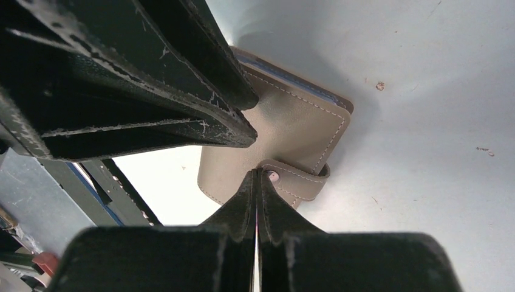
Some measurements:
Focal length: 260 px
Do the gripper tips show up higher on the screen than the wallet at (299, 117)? no
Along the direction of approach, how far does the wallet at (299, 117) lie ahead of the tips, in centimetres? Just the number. 1.3
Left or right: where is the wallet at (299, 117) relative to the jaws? right
